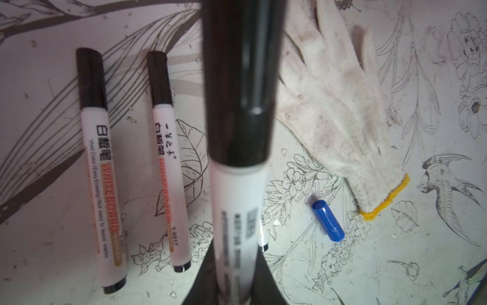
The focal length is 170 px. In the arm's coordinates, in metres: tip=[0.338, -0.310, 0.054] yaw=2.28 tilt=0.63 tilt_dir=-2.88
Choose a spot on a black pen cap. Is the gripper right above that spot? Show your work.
Black pen cap: at (90, 72)
Going straight down, the gripper lands at: (219, 223)
Offset right in the picture ≈ -0.082 m
Offset up in the picture ≈ 0.094 m
Picture right, in the arm's axes = (cos(yaw), sin(yaw)) = (cos(2.28), sin(2.28)) = (-0.651, 0.759)
Picture up, in the arm's axes = (-sin(yaw), cos(yaw)) = (-0.759, -0.651)
Move = offset right × picture right + offset up × picture up = -0.082 × (-0.651, 0.759) + 0.094 × (-0.759, -0.651) = (-0.018, -0.123) m
Target = tip + move = (0.338, -0.310) + (-0.018, -0.123) = (0.320, -0.433) m
Length of the move = √((-0.018)² + (-0.123)²) = 0.124 m
Lined up (within 0.02 m)? 0.124 ≥ 0.02, so no
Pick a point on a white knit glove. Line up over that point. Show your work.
White knit glove: at (330, 106)
Going straight down, the gripper lands at: (219, 223)
Offset right in the picture ≈ 0.106 m
Offset up in the picture ≈ 0.095 m
Picture right, in the arm's axes = (cos(yaw), sin(yaw)) = (cos(2.28), sin(2.28)) = (-0.651, 0.759)
Picture up, in the arm's axes = (-sin(yaw), cos(yaw)) = (-0.759, -0.651)
Move = offset right × picture right + offset up × picture up = 0.106 × (-0.651, 0.759) + 0.095 × (-0.759, -0.651) = (-0.141, 0.019) m
Target = tip + move = (0.338, -0.310) + (-0.141, 0.019) = (0.197, -0.291) m
Length of the move = √((-0.141)² + 0.019²) = 0.142 m
Lined up already (within 0.02 m)? 0.142 ≥ 0.02, so no
